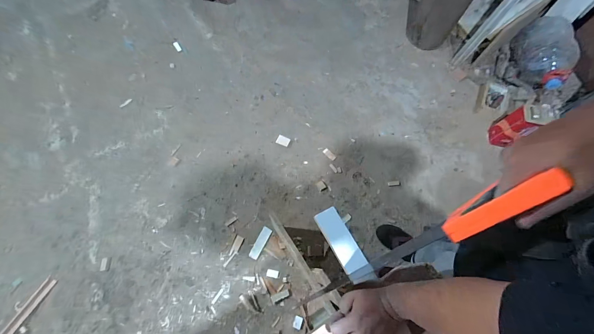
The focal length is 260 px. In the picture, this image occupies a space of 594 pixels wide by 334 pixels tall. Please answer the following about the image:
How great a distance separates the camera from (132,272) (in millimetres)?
1171

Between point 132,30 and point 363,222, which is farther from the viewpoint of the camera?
point 132,30

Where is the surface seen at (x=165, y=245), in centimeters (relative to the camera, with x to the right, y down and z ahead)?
(-60.6, 36.0, 121.7)

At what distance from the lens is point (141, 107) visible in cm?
149.0

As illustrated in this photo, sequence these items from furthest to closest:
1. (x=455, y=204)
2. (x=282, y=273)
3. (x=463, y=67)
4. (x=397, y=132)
(x=463, y=67) > (x=397, y=132) > (x=455, y=204) > (x=282, y=273)

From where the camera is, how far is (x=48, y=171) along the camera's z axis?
1.346 meters

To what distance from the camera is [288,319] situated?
112.0 centimetres

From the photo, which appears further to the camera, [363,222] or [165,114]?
[165,114]

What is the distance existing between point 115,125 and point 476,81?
2.122m

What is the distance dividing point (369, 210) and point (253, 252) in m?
0.604

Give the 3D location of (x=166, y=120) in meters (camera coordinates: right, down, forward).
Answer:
(-0.725, -0.258, 1.462)

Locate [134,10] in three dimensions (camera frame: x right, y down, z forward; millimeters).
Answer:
(-1062, -1025, 1729)

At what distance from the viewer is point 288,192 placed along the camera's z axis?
1.336m

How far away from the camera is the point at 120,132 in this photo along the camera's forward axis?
143.6 cm

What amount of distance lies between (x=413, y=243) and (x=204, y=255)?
0.970 m

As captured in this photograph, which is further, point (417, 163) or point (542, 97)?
point (542, 97)

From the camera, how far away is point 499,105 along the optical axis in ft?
4.962

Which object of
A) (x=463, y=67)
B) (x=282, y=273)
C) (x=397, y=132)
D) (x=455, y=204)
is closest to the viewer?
(x=282, y=273)

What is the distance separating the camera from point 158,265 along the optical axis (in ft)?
3.869

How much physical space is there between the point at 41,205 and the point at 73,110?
54.2cm

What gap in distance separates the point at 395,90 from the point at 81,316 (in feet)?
6.232

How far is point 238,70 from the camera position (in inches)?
63.04

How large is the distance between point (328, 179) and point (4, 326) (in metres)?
1.528
